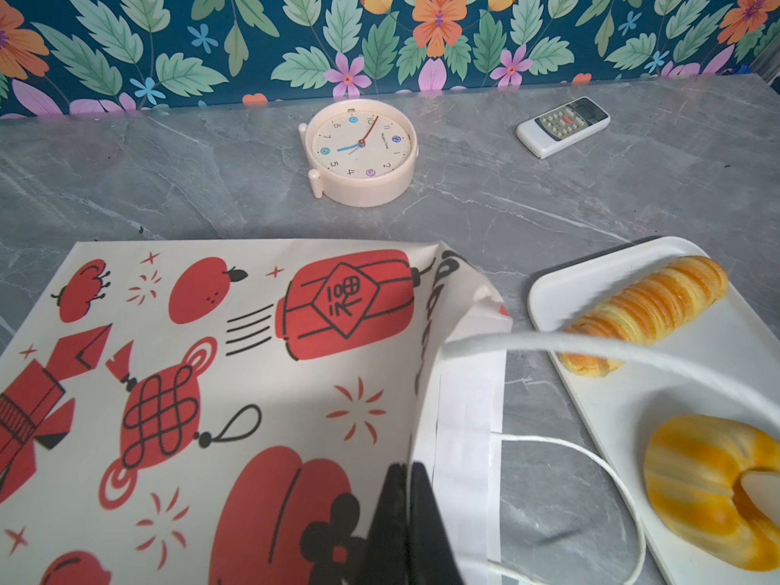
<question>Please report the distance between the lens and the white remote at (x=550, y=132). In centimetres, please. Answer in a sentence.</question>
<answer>The z-distance from the camera to the white remote at (x=550, y=132) is 41.9 cm.</answer>
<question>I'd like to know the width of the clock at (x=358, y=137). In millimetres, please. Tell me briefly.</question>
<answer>The clock at (x=358, y=137) measures 122 mm across.</answer>
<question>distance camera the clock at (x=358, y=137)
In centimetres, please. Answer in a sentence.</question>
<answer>From the viewpoint of this photo, the clock at (x=358, y=137) is 36.9 cm away.</answer>
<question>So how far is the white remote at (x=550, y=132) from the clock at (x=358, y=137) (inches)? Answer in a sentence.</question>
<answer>Taking depth into account, the white remote at (x=550, y=132) and the clock at (x=358, y=137) are 9.7 in apart.</answer>
